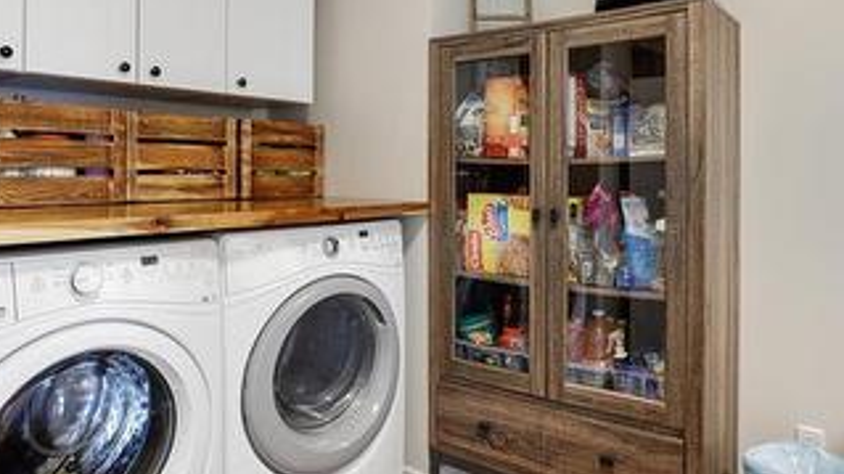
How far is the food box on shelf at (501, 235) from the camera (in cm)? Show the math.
Edges: (496, 193), (496, 276)
Real size ≈ 26.4 cm
Apparent size = 276 − 193 = 83 px
Focal length ≈ 630 px
Depth = focal length × real size ÷ apparent size = 630 × 26.4 ÷ 83 = 200.4 cm
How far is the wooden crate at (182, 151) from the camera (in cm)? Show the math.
Edges: (124, 155), (237, 155)
Real size ≈ 35.2 cm
Apparent size = 237 − 124 = 113 px
Depth = focal length × real size ÷ apparent size = 630 × 35.2 ÷ 113 = 196.2 cm
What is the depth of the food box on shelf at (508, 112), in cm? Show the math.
Edges: (506, 75), (505, 158)
Real size ≈ 26.4 cm
Apparent size = √((506 − 505)² + (158 − 75)²) = 83 px
Depth = focal length × real size ÷ apparent size = 630 × 26.4 ÷ 83 = 200.4 cm
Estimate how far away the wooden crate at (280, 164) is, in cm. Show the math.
Edges: (238, 159), (323, 159)
Real size ≈ 30.4 cm
Apparent size = 323 − 238 = 85 px
Depth = focal length × real size ÷ apparent size = 630 × 30.4 ÷ 85 = 225.3 cm
